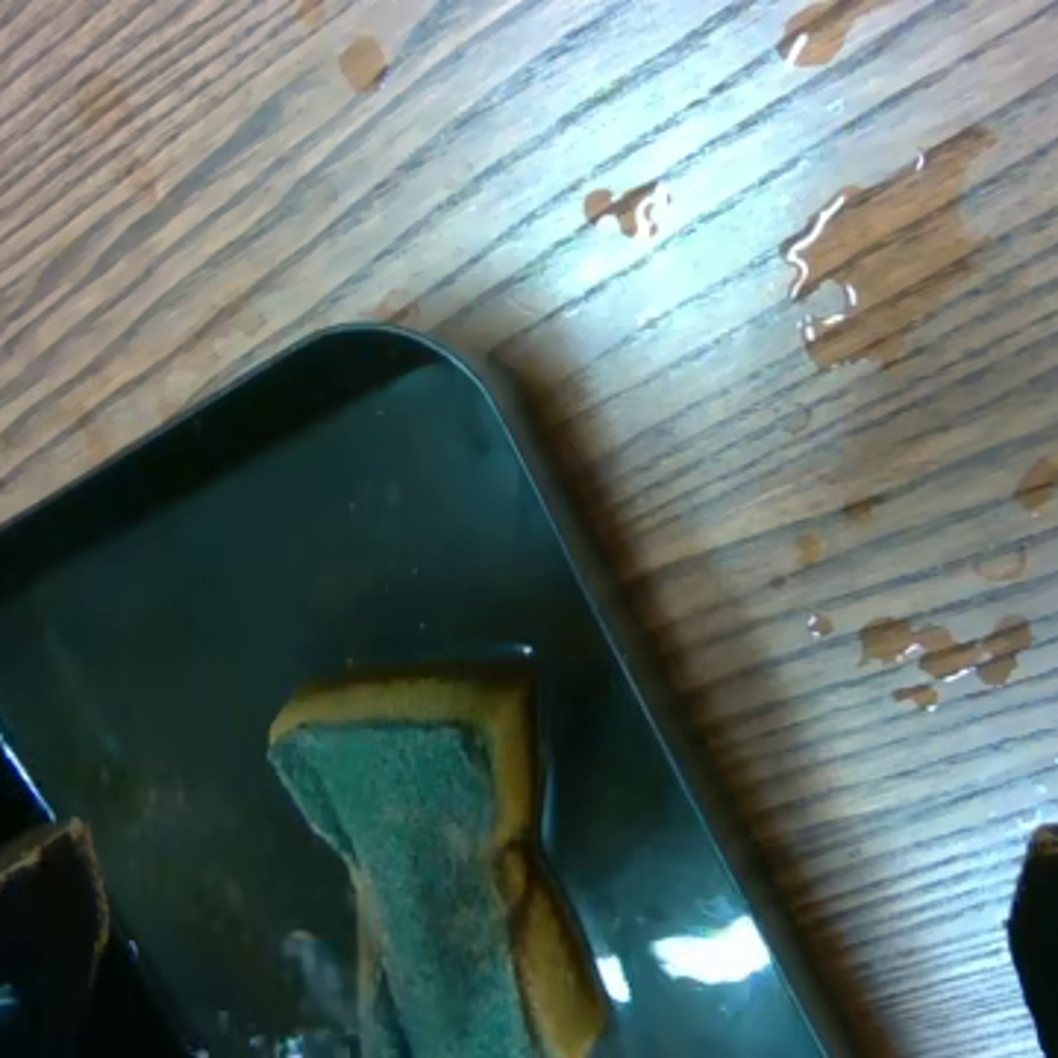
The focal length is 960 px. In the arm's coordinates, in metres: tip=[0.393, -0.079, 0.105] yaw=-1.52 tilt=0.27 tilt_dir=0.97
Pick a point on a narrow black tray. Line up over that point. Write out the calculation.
Narrow black tray: at (151, 648)
Spot straight below the gripper: (668, 556)
Offset right in the image: about -0.125 m
Offset up in the image: about -0.032 m
Image right, in the arm's axes = (cos(yaw), sin(yaw)) = (cos(-1.52), sin(-1.52)) = (0.051, -0.999)
Image up, in the arm's axes = (-sin(yaw), cos(yaw)) = (0.999, 0.051)
Move = offset right * image right + offset up * image up = -0.125 * (0.051, -0.999) + (-0.032) * (0.999, 0.051) = (-0.038, 0.123) m
New position = tip + move = (0.393, -0.079) + (-0.038, 0.123) = (0.355, 0.044) m
Distance to move = sqrt((-0.038)^2 + 0.123^2) = 0.129 m
Already lined up (within 0.02 m)? 0.129 >= 0.02, so no
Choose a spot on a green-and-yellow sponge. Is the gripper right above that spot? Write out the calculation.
Green-and-yellow sponge: at (430, 853)
Spot straight below the gripper: (668, 556)
Offset right in the image: about -0.043 m
Offset up in the image: about -0.058 m
Image right, in the arm's axes = (cos(yaw), sin(yaw)) = (cos(-1.52), sin(-1.52)) = (0.051, -0.999)
Image up, in the arm's axes = (-sin(yaw), cos(yaw)) = (0.999, 0.051)
Move = offset right * image right + offset up * image up = -0.043 * (0.051, -0.999) + (-0.058) * (0.999, 0.051) = (-0.060, 0.040) m
New position = tip + move = (0.393, -0.079) + (-0.060, 0.040) = (0.333, -0.039) m
Distance to move = sqrt((-0.060)^2 + 0.040^2) = 0.072 m
Lined up (within 0.02 m)? 0.072 >= 0.02, so no
